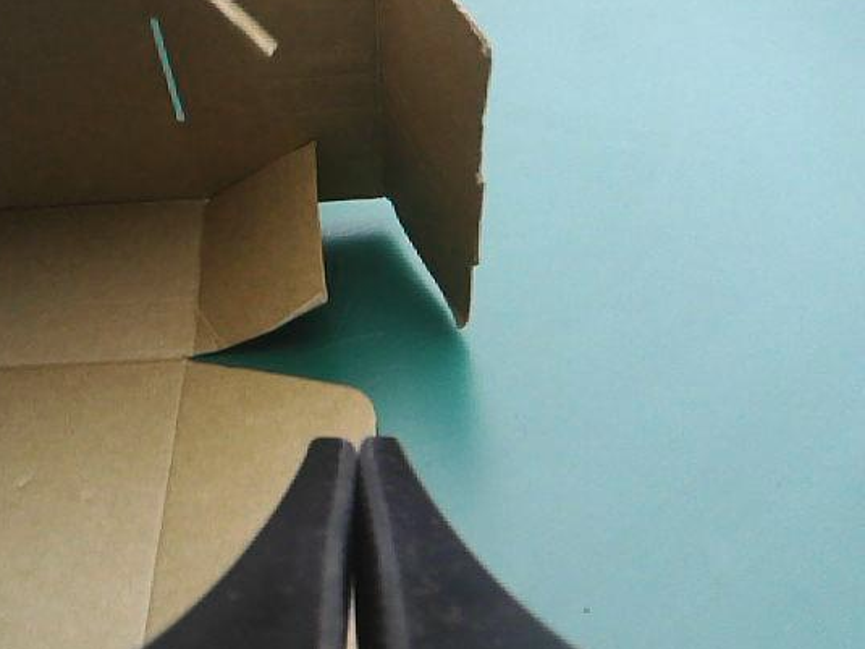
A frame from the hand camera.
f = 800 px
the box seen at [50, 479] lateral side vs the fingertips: left
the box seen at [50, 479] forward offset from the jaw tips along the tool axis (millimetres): 198
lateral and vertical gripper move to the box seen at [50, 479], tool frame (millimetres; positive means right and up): -132, -133
